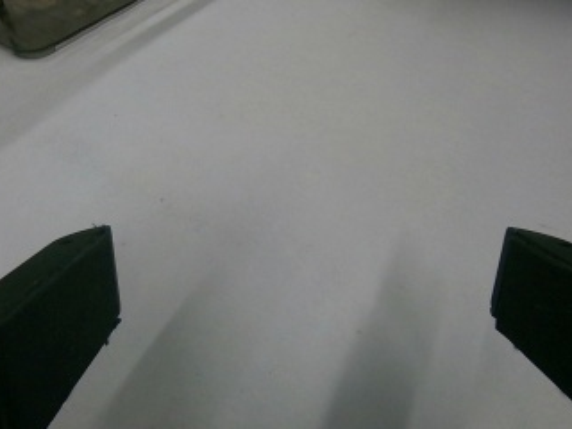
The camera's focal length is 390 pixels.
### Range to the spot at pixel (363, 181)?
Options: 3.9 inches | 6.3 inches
6.3 inches

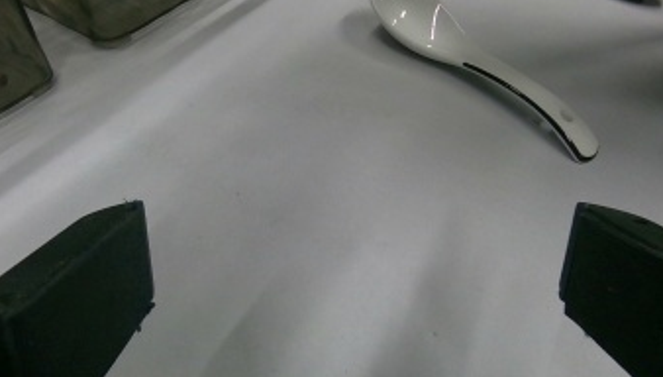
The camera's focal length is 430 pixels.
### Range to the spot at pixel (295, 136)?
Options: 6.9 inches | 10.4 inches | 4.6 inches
6.9 inches

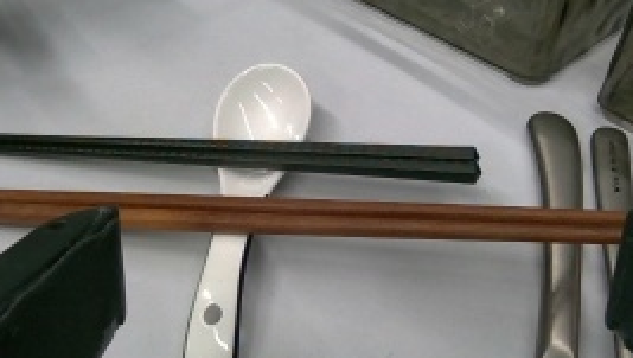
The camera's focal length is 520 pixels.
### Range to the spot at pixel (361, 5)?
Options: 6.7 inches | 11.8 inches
11.8 inches

